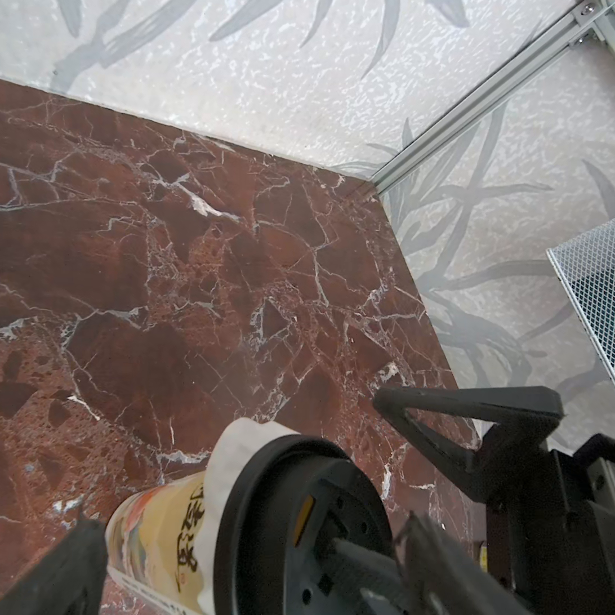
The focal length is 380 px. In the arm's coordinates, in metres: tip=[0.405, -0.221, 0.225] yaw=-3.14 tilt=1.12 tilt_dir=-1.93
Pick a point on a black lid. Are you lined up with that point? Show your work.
Black lid: at (302, 499)
Where the gripper would land if lowered vertically: (59, 552)
Offset right in the image ~ 0.040 m
Offset up in the image ~ 0.014 m
Image right, in the arm's axes = (cos(yaw), sin(yaw)) = (cos(-3.14), sin(-3.14)) = (-1.000, -0.002)
Image up, in the arm's axes = (-sin(yaw), cos(yaw)) = (0.002, -1.000)
Move = offset right * image right + offset up * image up = 0.040 * (-1.000, -0.002) + 0.014 * (0.002, -1.000) = (-0.040, -0.014) m
Target = tip + move = (0.405, -0.221) + (-0.040, -0.014) = (0.365, -0.235) m
Length of the move = sqrt((-0.040)**2 + (-0.014)**2) = 0.042 m
Lined up (within 0.02 m)? 0.042 >= 0.02, so no
